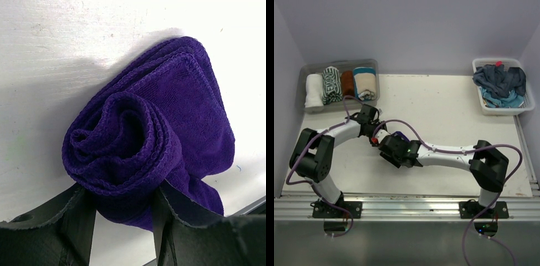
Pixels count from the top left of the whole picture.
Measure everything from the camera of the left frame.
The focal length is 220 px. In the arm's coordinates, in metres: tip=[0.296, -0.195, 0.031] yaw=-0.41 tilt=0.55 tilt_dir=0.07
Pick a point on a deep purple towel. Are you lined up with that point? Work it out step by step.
Deep purple towel: pixel (149, 133)
Going straight down, the gripper lands at: (112, 153)
Error right in the picture ≈ 0.004 m
Error up in the picture ≈ 0.044 m
Picture right, in the arm's axes = (cos(yaw), sin(yaw)) = (cos(-0.41), sin(-0.41)) = (0.917, -0.399)
Picture up, in the arm's axes = (-sin(yaw), cos(yaw)) = (0.399, 0.917)
Move = error right × picture right + error up × picture up = 0.004 × (0.917, -0.399) + 0.044 × (0.399, 0.917) = (0.021, 0.039) m
New position = tip + move = (0.296, -0.195) + (0.021, 0.039) = (0.317, -0.156) m
Length of the move = √(0.021² + 0.039²) = 0.044 m
Lined up (within 0.02 m)? 0.044 ≥ 0.02, so no
